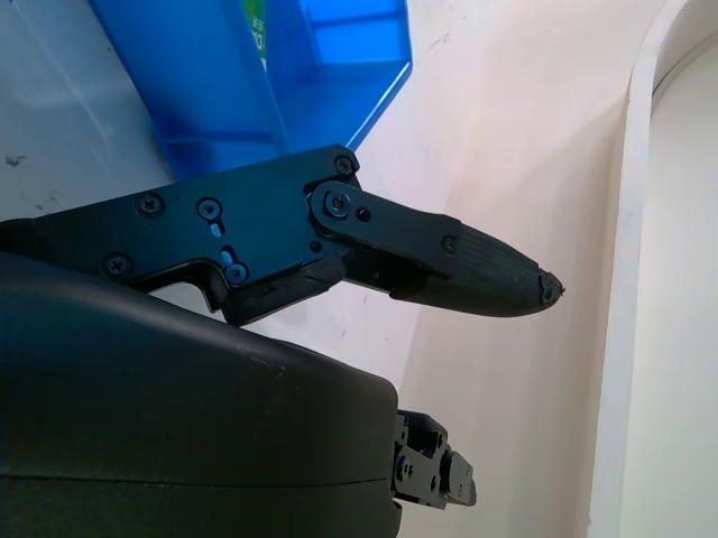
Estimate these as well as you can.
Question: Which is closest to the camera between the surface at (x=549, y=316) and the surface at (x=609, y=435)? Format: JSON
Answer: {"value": "surface at (x=609, y=435)"}

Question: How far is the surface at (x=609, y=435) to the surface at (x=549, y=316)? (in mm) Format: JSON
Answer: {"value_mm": 194}

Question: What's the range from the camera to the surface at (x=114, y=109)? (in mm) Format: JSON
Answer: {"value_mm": 179}

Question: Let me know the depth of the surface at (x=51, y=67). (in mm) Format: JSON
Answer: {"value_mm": 156}

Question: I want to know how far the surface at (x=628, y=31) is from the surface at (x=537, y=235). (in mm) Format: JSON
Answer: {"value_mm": 354}

